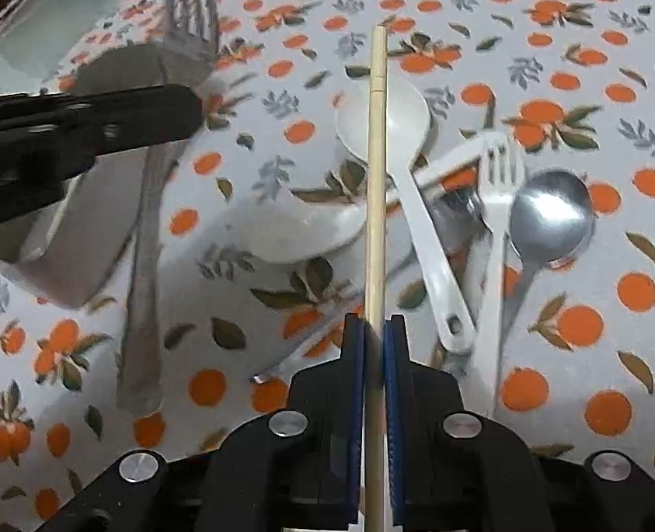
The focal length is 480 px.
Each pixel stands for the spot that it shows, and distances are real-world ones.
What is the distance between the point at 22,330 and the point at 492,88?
0.366 metres

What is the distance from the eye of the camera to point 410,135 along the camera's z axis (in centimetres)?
27.1

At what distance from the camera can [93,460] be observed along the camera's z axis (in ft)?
0.741

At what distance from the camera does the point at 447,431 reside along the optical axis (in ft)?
0.261

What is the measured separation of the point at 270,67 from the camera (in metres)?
0.362

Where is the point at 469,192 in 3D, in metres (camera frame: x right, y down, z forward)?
(0.071, -0.036, 0.229)

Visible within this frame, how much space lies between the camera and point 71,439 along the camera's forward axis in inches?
9.26

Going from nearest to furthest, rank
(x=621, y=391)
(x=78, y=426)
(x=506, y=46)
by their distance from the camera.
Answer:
(x=621, y=391), (x=78, y=426), (x=506, y=46)

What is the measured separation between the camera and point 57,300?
27.7 cm

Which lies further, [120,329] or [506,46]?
[506,46]

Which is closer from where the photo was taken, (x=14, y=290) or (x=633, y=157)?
(x=633, y=157)

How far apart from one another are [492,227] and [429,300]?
0.166ft

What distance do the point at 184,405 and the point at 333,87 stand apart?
0.234m

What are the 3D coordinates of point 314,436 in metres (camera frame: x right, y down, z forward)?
(-0.003, 0.030, 0.082)

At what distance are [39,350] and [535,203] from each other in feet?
1.022

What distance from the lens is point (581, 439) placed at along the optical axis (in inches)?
6.68

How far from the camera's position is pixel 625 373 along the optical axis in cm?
17.6

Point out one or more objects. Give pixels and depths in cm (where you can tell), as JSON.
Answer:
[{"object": "fork", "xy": [151, 186]}, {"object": "pale chopstick", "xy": [374, 186]}, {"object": "small white dish", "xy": [299, 233], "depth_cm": 26.5}]
